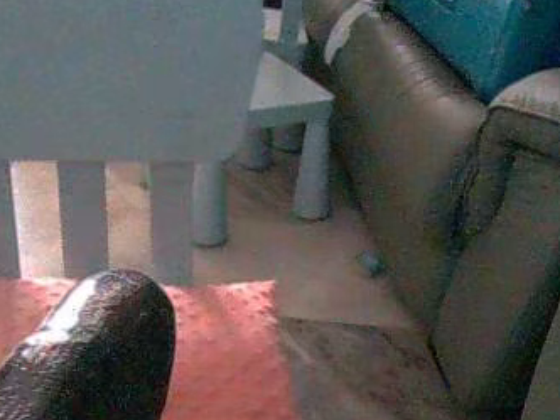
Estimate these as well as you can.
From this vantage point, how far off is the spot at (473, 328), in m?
0.973 m
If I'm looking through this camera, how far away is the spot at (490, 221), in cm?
94.7 cm
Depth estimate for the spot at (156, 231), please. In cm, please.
78.1 cm
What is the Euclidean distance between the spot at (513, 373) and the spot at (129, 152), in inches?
22.9 in
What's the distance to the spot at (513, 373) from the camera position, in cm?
90.7 cm
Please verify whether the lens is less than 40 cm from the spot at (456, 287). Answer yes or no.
no
